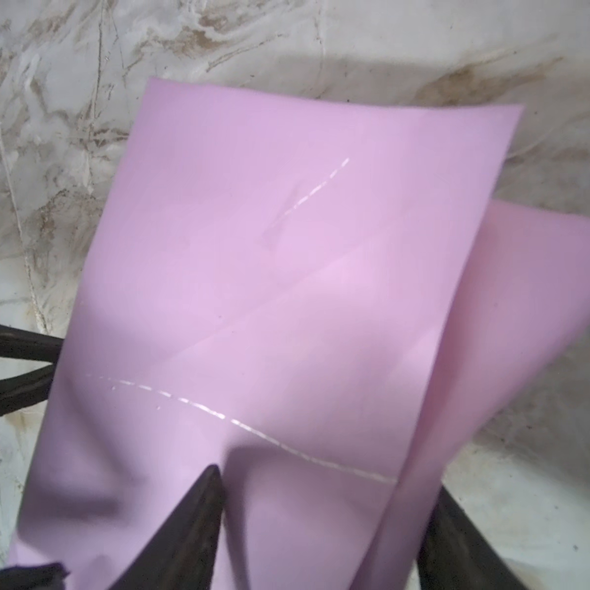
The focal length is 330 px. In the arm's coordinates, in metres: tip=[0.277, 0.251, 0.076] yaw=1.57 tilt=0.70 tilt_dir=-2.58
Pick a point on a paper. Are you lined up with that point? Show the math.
Paper: pixel (280, 265)
Spot straight below the gripper: (313, 481)
Error right in the image: about -0.002 m
Error up in the image: about 0.056 m
Image right, in the arm's axes = (cos(yaw), sin(yaw)) = (cos(1.57), sin(1.57)) = (0.001, 1.000)
Image up, in the arm's axes = (-sin(yaw), cos(yaw)) = (-1.000, 0.001)
Move = error right * image right + error up * image up = -0.002 * (0.001, 1.000) + 0.056 * (-1.000, 0.001) = (-0.056, -0.002) m
Target = tip + move = (0.277, 0.251) + (-0.056, -0.002) = (0.221, 0.249) m
Distance to move = sqrt((-0.056)^2 + (-0.002)^2) = 0.056 m
Lined up (within 0.02 m)? 0.056 >= 0.02, so no
